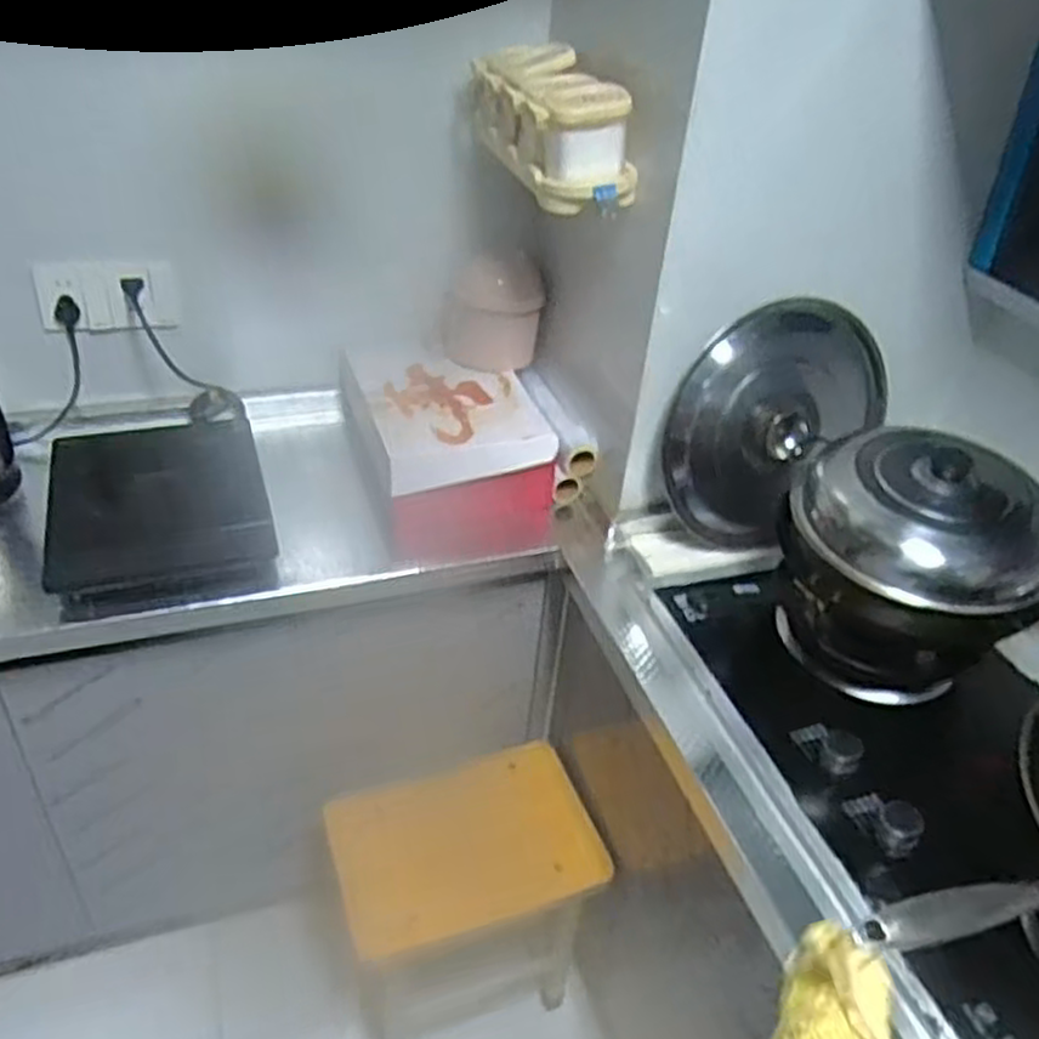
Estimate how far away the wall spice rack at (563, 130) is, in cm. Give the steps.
Endpoints: (552, 43), (552, 215)
True span ≈ 20.3 cm
Span in the image = 215 − 43 = 172 px
Focal length ≈ 890 px
Distance from the camera = focal length × true span / span in the image = 890 × 20.3 / 172 = 105.0 cm
